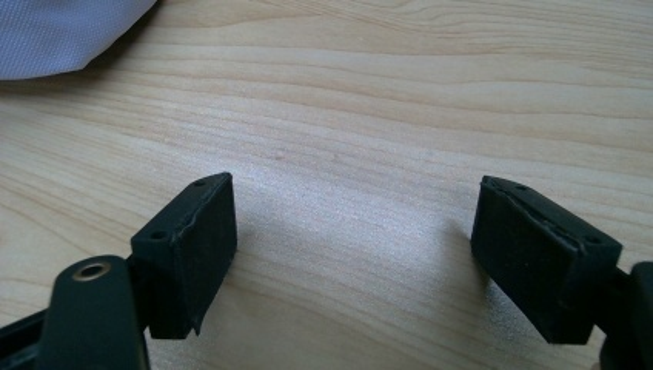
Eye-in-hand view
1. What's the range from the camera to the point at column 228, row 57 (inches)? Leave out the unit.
5.6
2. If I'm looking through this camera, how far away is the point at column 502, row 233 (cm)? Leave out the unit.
7.8
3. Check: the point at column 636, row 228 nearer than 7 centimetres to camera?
No.
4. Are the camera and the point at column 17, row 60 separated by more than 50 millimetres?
Yes.
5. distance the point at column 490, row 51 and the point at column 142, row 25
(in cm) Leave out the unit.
15.5
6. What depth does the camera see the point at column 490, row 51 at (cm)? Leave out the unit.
14.4
